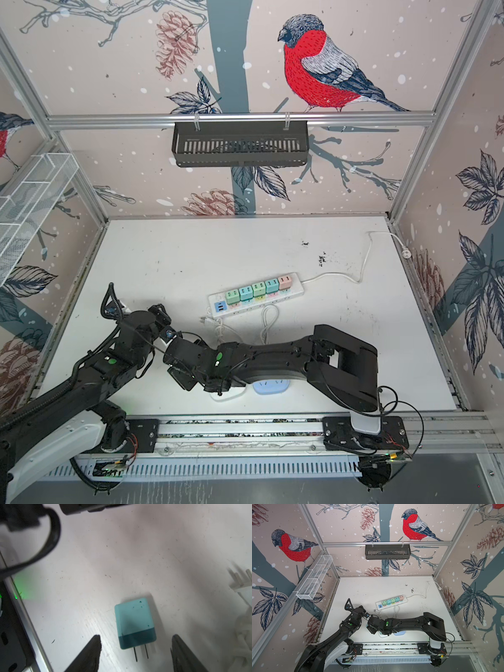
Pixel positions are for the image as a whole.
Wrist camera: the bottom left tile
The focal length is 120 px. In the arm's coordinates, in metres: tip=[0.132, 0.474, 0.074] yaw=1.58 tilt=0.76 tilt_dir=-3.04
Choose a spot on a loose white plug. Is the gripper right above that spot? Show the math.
Loose white plug: pixel (250, 585)
Where the gripper would land: (138, 632)
Gap right in the picture: about 0.130 m
Gap up in the picture: about 0.046 m
Picture right, in the arm's axes = (cos(yaw), sin(yaw)) = (cos(1.58), sin(1.58)) = (-0.009, 1.000)
Picture up, in the arm's axes = (-sin(yaw), cos(yaw)) = (-1.000, -0.009)
Move = gap right * picture right + gap up * picture up = 0.130 * (-0.009, 1.000) + 0.046 * (-1.000, -0.009) = (-0.047, 0.130) m
New position = tip + move = (0.132, 0.474) + (-0.047, 0.130) = (0.085, 0.604) m
Distance to move = sqrt((-0.047)^2 + 0.130^2) = 0.138 m
Lined up (within 0.02 m)? 0.138 >= 0.02, so no
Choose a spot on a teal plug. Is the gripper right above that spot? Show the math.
Teal plug: pixel (132, 617)
Where the gripper would land: (138, 632)
Gap right in the picture: about -0.006 m
Gap up in the picture: about 0.015 m
Picture right, in the arm's axes = (cos(yaw), sin(yaw)) = (cos(1.58), sin(1.58)) = (-0.009, 1.000)
Picture up, in the arm's axes = (-sin(yaw), cos(yaw)) = (-1.000, -0.009)
Move = gap right * picture right + gap up * picture up = -0.006 * (-0.009, 1.000) + 0.015 * (-1.000, -0.009) = (-0.015, -0.006) m
New position = tip + move = (0.132, 0.474) + (-0.015, -0.006) = (0.117, 0.468) m
Distance to move = sqrt((-0.015)^2 + (-0.006)^2) = 0.016 m
Lined up (within 0.02 m)? 0.016 < 0.02, so yes
